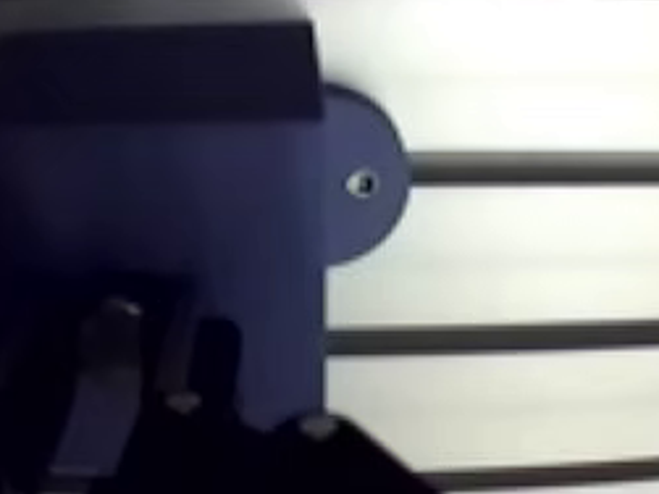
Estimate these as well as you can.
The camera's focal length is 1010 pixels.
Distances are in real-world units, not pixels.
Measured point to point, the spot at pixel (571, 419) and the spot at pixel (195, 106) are 0.161 m apart.
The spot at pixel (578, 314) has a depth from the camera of 0.268 m.
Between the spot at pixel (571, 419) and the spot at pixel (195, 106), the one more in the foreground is the spot at pixel (195, 106).
